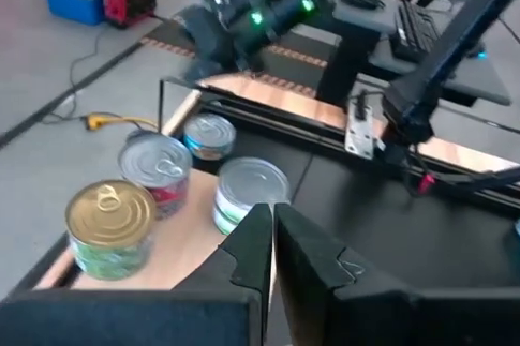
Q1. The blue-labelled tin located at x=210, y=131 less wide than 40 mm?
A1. No

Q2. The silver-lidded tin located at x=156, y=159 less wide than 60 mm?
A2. No

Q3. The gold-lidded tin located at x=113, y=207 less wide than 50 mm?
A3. No

